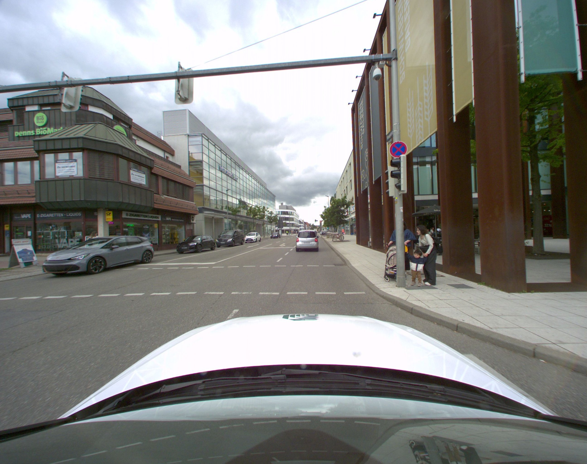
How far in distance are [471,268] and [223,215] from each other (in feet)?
128

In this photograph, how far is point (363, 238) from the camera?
1864cm

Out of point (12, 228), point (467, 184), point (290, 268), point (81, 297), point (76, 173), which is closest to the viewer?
point (81, 297)

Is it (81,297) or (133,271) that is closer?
(81,297)

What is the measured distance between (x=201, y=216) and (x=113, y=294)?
2982 cm

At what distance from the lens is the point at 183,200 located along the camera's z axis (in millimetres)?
23500

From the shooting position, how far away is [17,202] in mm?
14079

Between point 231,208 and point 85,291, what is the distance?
31768 millimetres

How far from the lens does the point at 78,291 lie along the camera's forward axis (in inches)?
246

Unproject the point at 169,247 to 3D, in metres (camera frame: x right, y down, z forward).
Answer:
(-12.52, 1.66, 21.54)

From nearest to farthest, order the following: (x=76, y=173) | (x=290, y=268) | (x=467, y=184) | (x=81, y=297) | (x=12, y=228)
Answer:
(x=81, y=297) < (x=467, y=184) < (x=290, y=268) < (x=76, y=173) < (x=12, y=228)

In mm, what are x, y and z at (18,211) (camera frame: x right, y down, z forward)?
(-19204, -1338, 15137)

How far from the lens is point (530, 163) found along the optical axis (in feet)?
34.7

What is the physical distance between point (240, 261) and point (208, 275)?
3.32 m

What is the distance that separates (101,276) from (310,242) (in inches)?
423

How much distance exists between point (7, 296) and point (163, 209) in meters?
14.6

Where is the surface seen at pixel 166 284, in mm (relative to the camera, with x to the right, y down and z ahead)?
(-3933, 1591, 6579)

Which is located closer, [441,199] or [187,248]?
[441,199]

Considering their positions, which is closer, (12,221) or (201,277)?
(201,277)

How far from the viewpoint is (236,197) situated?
47.2 meters

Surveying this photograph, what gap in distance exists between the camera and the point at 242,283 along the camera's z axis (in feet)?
20.9

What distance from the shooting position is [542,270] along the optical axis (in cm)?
651

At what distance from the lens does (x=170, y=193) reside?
22.7m
